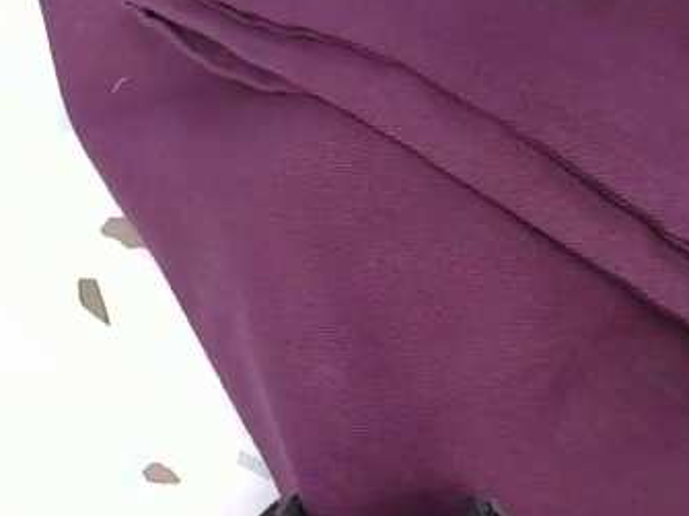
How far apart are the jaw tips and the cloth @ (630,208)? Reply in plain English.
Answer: The gap is 7.3cm.
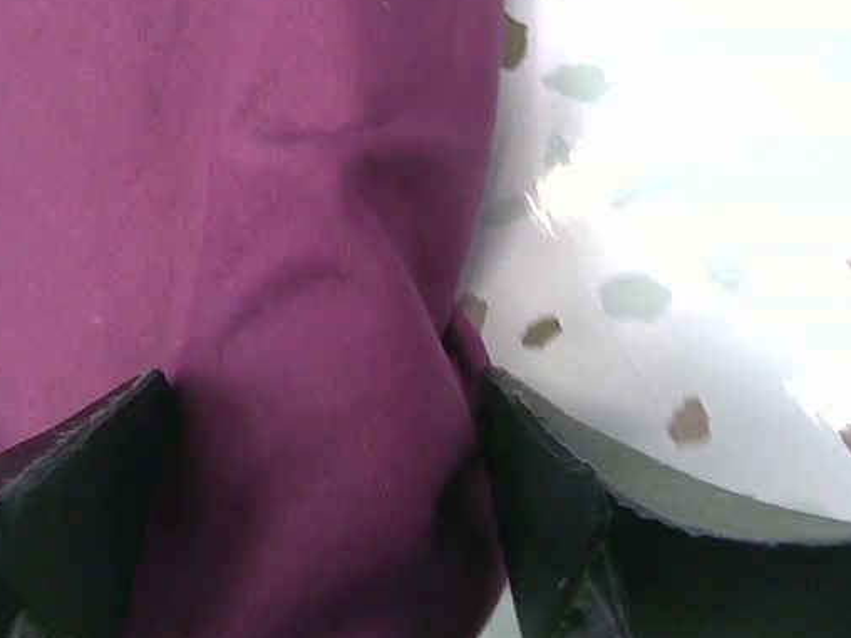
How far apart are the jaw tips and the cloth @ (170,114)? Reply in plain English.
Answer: The gap is 7.3cm.
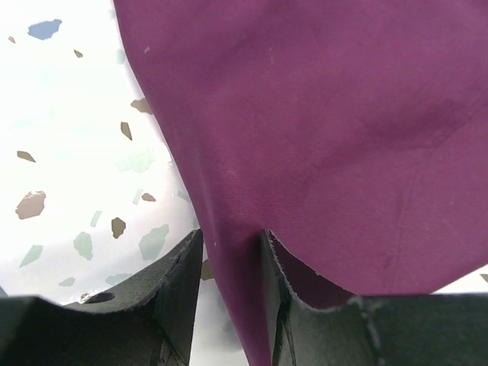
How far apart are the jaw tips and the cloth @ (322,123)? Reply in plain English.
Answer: The gap is 9.2cm.
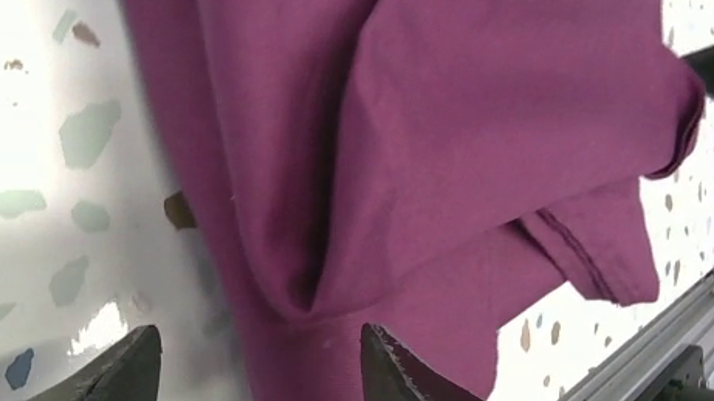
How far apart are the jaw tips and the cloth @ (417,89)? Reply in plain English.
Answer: The gap is 8.2cm.
